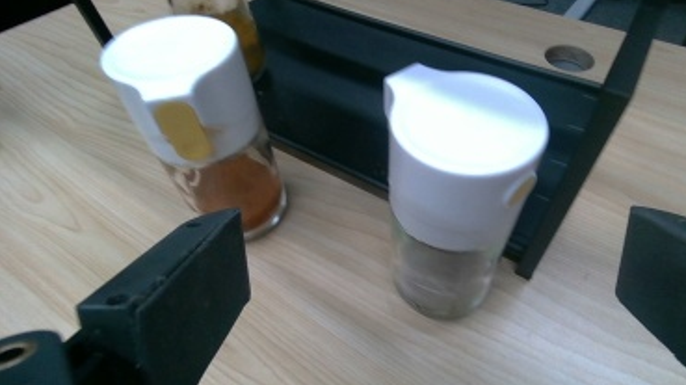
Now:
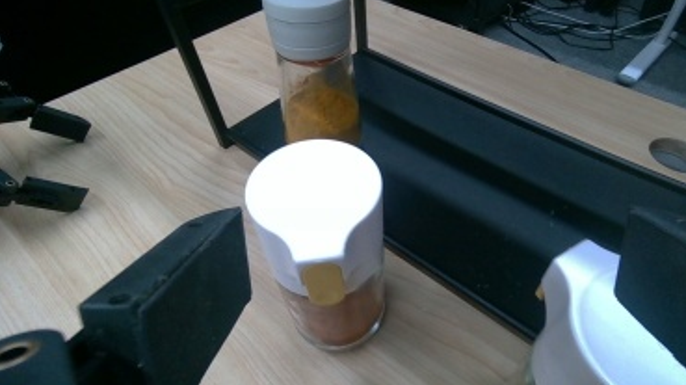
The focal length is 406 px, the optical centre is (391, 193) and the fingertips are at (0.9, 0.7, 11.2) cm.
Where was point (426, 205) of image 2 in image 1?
[329, 114]
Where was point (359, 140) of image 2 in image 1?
[262, 62]
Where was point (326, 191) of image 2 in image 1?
[182, 51]
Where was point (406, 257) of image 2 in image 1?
[309, 159]
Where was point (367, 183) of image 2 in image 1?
[218, 43]
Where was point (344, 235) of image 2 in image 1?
[193, 79]
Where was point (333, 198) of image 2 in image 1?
[188, 55]
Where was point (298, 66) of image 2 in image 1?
out of view
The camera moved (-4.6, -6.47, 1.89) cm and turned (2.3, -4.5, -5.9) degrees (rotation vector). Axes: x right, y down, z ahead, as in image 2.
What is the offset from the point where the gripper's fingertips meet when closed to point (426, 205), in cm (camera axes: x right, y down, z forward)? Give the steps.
Match in image 1: (329, 114)
Lens distortion: small
Corrected for the turn = (329, 114) rotated by (-2.3, 4.5, 5.9) degrees = (369, 127)
Parallax in y = 127 - 205 = -78 px
Pixels from centre = 127 - 193 = -66 px
Depth = (focal length · move down - pixels from centre · move ahead) / parallax = (406 · (-6.47) - (-66) · 1.89) / (-78) = (-2626.82 - (-124.74)) / (-78) = -2502.08 / (-78) = 32.1 cm
Right of the camera = (x - centre x) · depth / focal length = (426 - 391) · 32.1 / 406 = 2.8 cm
Down from the camera = (y - centre y) · depth / focal length = (205 - 193) · 32.1 / 406 = 0.9 cm
Offset = (right, down, depth) - fingertips = (2.8, 0.9, 32.1) - (0.9, 0.7, 11.2) = (1.9, 0.2, 20.9) cm
Would the fingertips close on that exact spot? no
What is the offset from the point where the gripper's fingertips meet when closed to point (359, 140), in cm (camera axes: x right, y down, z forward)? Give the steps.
Match in image 1: (262, 62)
Lens distortion: small
Corrected for the turn = (262, 62) rotated by (-2.3, 4.5, 5.9) degrees = (310, 72)
Parallax in y = 72 - 140 = -68 px
Pixels from centre = 72 - 193 = -121 px
Depth = (focal length · move down - pixels from centre · move ahead) / parallax = (406 · (-6.47) - (-121) · 1.89) / (-68) = (-2626.82 - (-228.69)) / (-68) = -2398.13 / (-68) = 35.3 cm
Right of the camera = (x - centre x) · depth / focal length = (359 - 391) · 35.3 / 406 = -2.8 cm
Down from the camera = (y - centre y) · depth / focal length = (140 - 193) · 35.3 / 406 = -4.6 cm
Offset = (right, down, depth) - fingertips = (-2.8, -4.6, 35.3) - (0.9, 0.7, 11.2) = (-3.7, -5.3, 24.1) cm
Would the fingertips close on that exact spot? no
